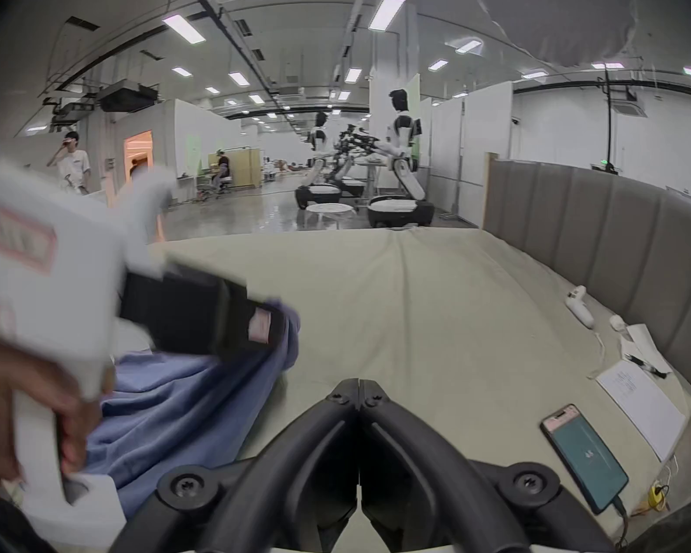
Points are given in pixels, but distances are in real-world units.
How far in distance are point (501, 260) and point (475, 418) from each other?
0.617 metres

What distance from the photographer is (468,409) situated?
262 mm

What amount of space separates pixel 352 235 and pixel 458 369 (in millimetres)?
730

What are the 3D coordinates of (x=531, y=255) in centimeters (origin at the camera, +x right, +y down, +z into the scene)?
(67.4, -7.6, 73.5)

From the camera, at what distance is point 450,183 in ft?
10.842

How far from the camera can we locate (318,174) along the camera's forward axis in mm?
3778

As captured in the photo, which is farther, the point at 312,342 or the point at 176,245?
the point at 176,245

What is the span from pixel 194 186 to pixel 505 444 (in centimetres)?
806.1

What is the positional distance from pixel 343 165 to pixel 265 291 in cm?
492.1

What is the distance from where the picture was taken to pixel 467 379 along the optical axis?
30.7 cm

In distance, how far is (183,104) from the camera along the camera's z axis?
503.7cm

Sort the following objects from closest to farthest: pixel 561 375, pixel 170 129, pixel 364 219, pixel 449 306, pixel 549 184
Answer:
pixel 561 375 < pixel 449 306 < pixel 549 184 < pixel 364 219 < pixel 170 129

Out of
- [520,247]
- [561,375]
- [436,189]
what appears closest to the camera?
[561,375]

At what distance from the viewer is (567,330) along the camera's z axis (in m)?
0.370

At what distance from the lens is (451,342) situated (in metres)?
0.382

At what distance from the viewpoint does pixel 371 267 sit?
666 mm

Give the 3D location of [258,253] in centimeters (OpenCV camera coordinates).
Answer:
(-28.5, -7.6, 78.4)

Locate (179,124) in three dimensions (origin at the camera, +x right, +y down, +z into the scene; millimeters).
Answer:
(-4719, -4261, 5153)

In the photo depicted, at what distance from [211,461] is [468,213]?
3.439 m

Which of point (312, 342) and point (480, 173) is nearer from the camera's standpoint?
point (312, 342)

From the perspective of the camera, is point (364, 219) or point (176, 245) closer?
point (176, 245)

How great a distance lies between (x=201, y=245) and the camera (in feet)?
2.931

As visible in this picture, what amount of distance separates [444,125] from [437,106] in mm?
482
